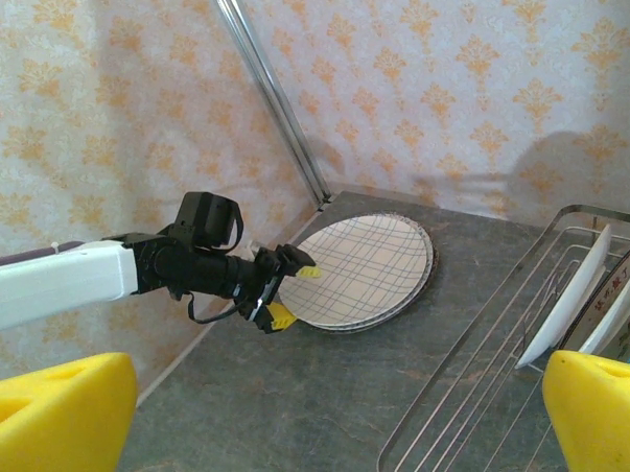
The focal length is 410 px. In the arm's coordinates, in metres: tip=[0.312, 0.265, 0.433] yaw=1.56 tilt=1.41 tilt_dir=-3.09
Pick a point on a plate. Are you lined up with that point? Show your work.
Plate: pixel (549, 333)
Going straight down, the gripper lands: below the picture
Offset right in the picture ≈ 0.103 m
Offset up in the picture ≈ 0.184 m
Picture right, in the arm's axes = (cos(yaw), sin(yaw)) = (cos(1.56), sin(1.56)) = (0.011, 1.000)
Picture up, in the arm's axes = (-sin(yaw), cos(yaw)) = (-1.000, 0.011)
Move = offset right × picture right + offset up × picture up = 0.103 × (0.011, 1.000) + 0.184 × (-1.000, 0.011) = (-0.183, 0.105) m
New position = tip + move = (0.312, 0.265) + (-0.183, 0.105) = (0.129, 0.370) m
Length of the move = √((-0.183)² + 0.105²) = 0.211 m
Lined up (within 0.02 m)? 0.211 ≥ 0.02, so no
